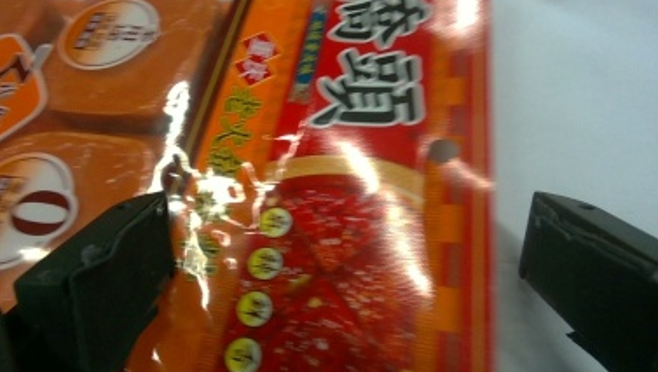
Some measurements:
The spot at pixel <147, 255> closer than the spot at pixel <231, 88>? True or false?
True
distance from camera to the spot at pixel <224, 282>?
98 mm
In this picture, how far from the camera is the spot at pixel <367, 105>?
115 mm
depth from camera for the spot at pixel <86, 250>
62 mm
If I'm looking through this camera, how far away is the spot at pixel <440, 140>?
105 mm
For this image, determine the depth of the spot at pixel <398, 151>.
107 mm
